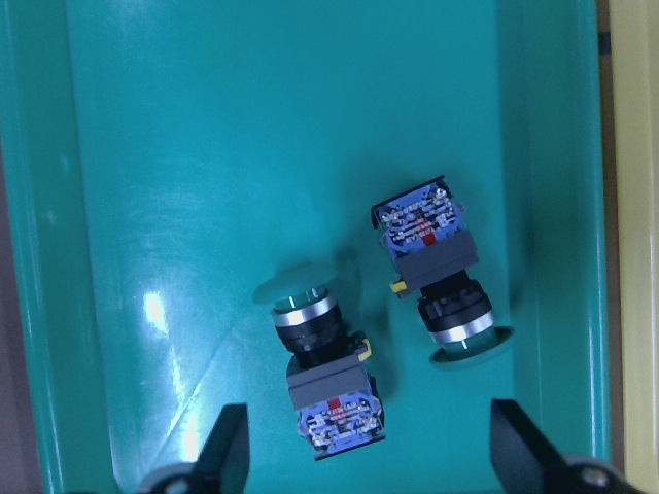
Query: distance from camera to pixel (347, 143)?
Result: 221mm
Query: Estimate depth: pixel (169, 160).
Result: 223mm
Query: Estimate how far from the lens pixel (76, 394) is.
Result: 220mm
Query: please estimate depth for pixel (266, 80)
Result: 220mm
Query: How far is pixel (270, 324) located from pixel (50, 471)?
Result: 116mm
